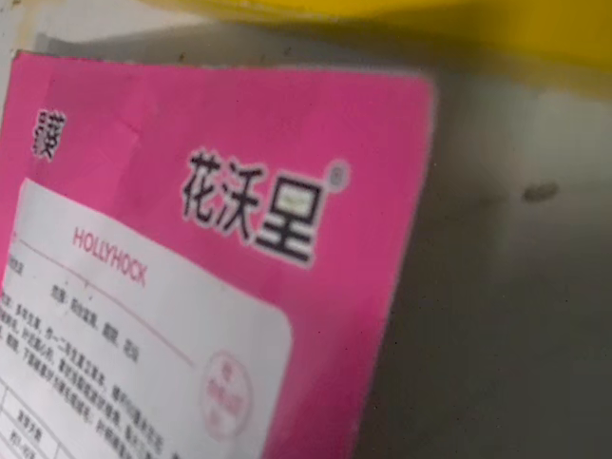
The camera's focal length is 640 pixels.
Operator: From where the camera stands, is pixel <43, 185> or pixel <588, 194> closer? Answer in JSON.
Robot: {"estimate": "pixel <588, 194>"}
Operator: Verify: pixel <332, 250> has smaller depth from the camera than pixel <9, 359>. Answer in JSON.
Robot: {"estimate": true}
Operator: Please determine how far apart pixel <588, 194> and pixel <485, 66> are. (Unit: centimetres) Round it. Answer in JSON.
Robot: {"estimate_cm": 2}
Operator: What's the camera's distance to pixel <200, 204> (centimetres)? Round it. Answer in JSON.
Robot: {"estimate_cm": 9}
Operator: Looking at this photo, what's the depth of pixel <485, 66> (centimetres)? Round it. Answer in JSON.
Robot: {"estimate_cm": 9}
